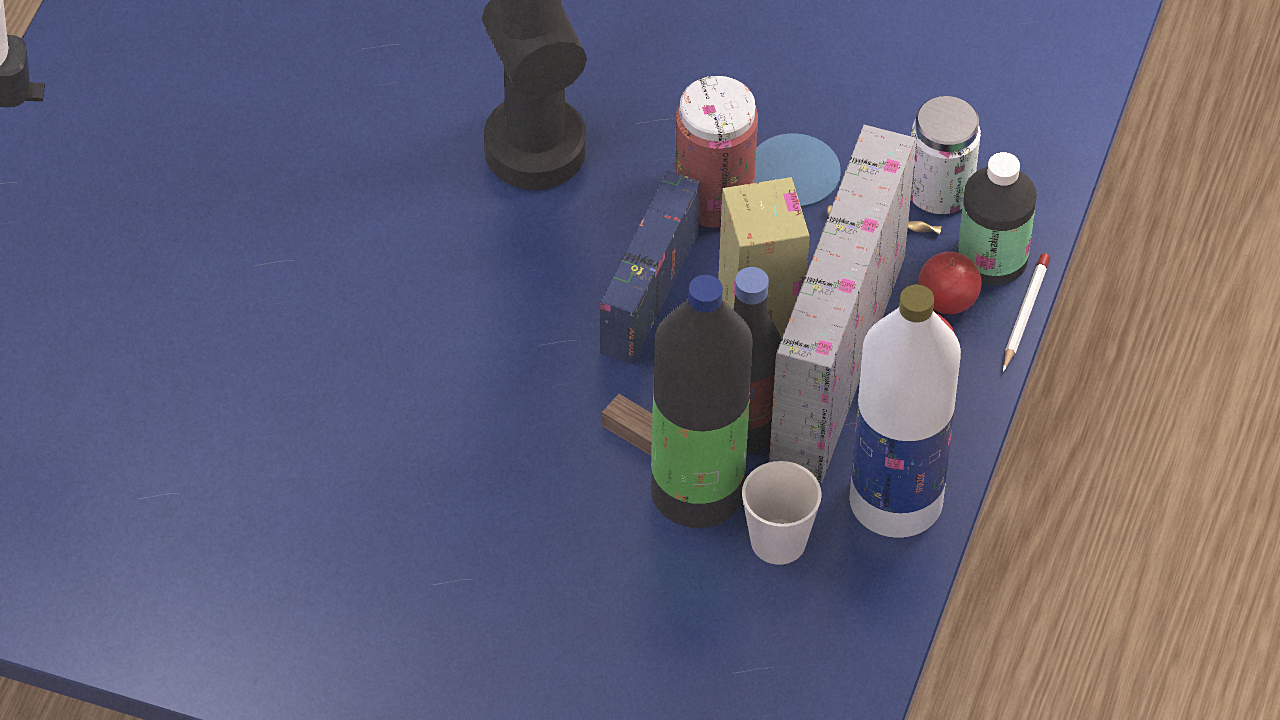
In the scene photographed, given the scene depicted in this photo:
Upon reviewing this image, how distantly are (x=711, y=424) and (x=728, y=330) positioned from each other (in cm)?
10.8

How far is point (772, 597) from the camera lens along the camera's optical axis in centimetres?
415.9

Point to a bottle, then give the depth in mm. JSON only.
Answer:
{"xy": [700, 408], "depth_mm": 4051}

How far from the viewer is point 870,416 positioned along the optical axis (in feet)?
13.36

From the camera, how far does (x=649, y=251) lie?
14.082ft

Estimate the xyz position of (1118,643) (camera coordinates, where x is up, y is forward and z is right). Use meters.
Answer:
(-0.313, 4.982, 0.529)

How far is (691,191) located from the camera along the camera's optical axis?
4.34 metres

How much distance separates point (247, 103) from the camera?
14.767 feet

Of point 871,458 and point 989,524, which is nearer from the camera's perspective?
point 871,458

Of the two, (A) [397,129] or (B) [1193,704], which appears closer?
(A) [397,129]

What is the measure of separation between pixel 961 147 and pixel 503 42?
0.45 metres

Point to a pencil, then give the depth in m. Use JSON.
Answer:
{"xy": [1026, 308], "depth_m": 4.349}

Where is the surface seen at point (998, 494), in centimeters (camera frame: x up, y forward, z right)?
(-15.2, 509.9, 40.5)

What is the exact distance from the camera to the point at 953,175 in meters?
4.37

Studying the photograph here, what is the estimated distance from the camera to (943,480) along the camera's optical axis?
416.9cm

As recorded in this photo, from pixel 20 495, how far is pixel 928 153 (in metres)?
0.93

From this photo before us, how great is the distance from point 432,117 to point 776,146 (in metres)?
0.34

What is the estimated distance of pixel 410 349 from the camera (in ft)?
14.18

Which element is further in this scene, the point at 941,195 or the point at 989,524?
the point at 989,524
